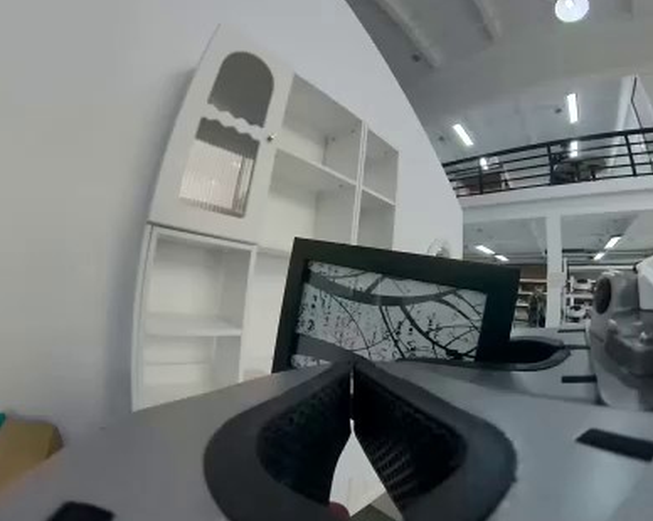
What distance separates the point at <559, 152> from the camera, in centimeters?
It's about 325.4 cm away.
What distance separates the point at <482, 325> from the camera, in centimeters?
It's about 12.1 cm away.
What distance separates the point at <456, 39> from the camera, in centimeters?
It's about 333.3 cm away.
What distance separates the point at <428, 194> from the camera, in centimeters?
It's about 196.5 cm away.
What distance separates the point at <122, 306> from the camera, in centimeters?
It's about 66.2 cm away.
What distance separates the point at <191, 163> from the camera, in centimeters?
It's about 58.4 cm away.
